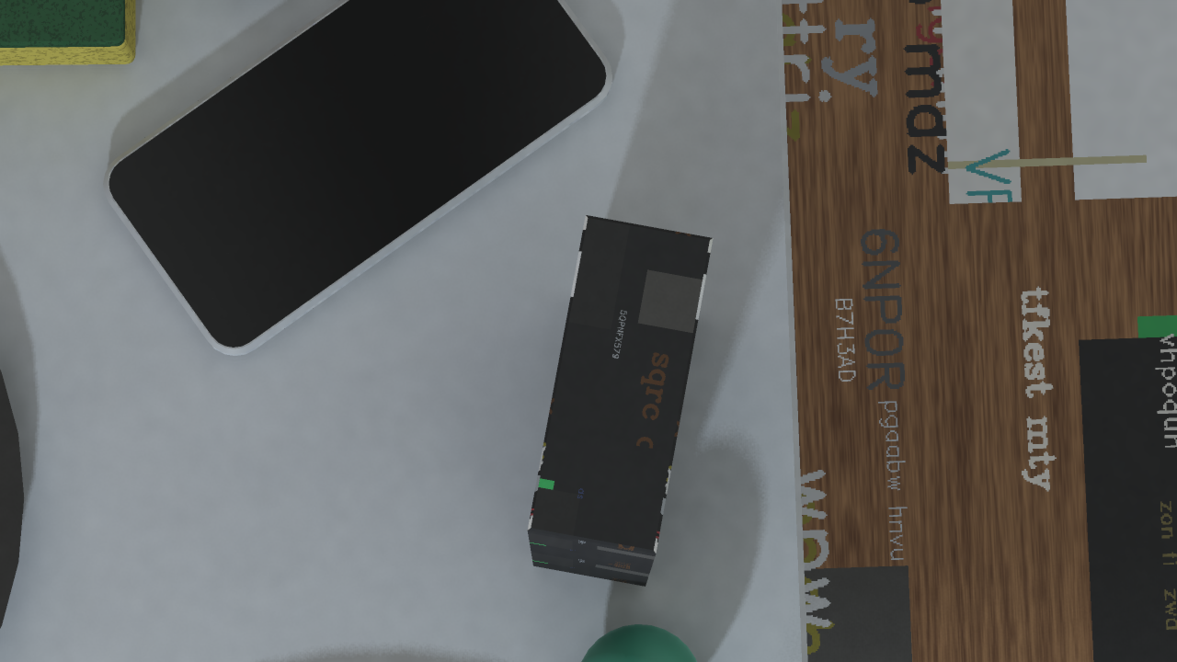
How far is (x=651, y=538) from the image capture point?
47.21 inches

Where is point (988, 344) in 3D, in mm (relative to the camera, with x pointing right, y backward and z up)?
(194, -2089, -6)

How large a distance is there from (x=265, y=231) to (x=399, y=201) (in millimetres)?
44

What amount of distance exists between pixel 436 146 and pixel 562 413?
0.202 meters

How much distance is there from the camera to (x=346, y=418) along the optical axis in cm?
138.1

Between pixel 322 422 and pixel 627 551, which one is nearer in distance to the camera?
pixel 627 551

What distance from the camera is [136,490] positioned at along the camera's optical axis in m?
1.378

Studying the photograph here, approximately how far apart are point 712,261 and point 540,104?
7.5 cm

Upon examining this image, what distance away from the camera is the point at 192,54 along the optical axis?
1.394 m

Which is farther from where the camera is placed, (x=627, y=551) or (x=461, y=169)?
(x=461, y=169)

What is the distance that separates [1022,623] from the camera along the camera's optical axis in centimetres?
207.4

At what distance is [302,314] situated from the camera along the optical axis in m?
1.382

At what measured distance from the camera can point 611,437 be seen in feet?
3.944

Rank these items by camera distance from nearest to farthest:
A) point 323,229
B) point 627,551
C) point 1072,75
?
point 627,551, point 323,229, point 1072,75

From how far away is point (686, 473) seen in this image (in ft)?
4.525

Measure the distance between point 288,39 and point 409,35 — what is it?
3.9 centimetres

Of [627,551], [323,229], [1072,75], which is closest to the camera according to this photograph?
[627,551]

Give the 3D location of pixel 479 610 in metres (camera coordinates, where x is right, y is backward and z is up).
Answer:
(-0.035, -1.374, -0.089)

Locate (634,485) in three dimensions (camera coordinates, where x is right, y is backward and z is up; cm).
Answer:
(1.3, -120.1, -4.3)

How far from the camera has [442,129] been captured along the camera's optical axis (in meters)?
1.383

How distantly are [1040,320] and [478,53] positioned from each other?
753 millimetres

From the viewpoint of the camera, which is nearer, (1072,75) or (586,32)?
(586,32)
